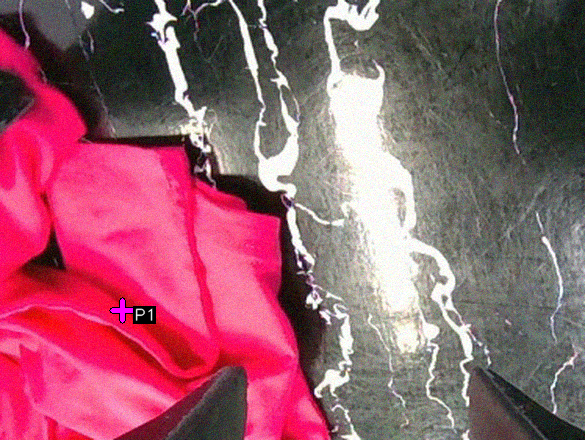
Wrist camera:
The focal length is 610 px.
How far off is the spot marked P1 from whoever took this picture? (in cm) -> 29.2 cm.
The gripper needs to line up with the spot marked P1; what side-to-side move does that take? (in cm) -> Left 11.2 cm.
